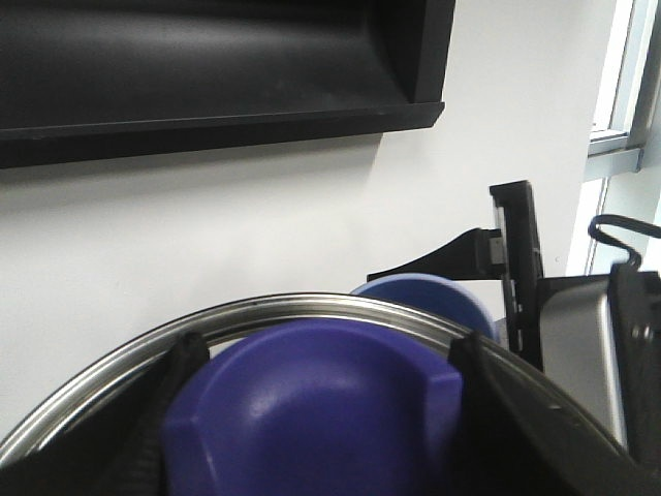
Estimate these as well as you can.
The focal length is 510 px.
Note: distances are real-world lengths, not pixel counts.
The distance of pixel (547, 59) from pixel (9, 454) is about 68.4 cm.
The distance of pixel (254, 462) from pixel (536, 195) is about 72.2 cm.
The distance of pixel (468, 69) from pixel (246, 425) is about 55.3 cm.
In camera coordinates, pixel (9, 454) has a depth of 10.3 cm.
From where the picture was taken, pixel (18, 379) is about 38.3 cm away.
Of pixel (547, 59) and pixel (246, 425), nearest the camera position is pixel (246, 425).
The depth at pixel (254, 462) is 7.5 cm.
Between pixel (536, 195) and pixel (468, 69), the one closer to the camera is pixel (468, 69).
